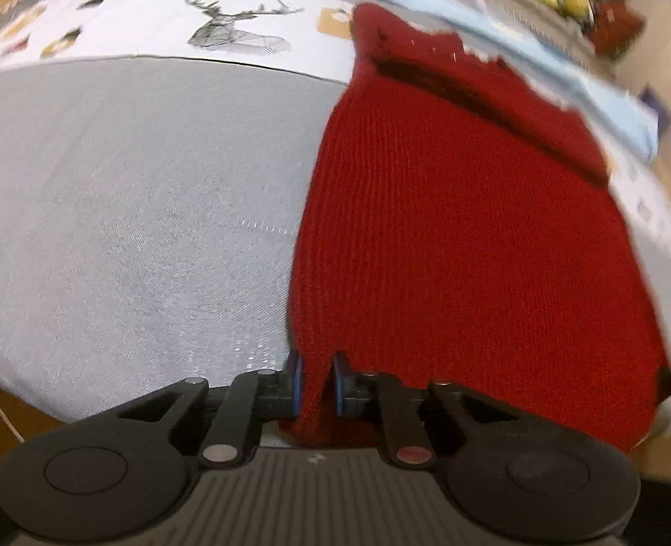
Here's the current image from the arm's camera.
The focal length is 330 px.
farther target (the red knitted garment at [461, 229], pixel [408, 306]): red knitted garment at [461, 229]
range to pixel [413, 364] (cm): 17
the deer drawing at [236, 26]–the red knitted garment at [461, 229] distance (cm): 36
camera range to the deer drawing at [236, 26] (cm): 31
pixel [601, 313] depth (from camera) (cm): 23
excess range of pixel [584, 306] relative to pixel [414, 302] (cm): 4
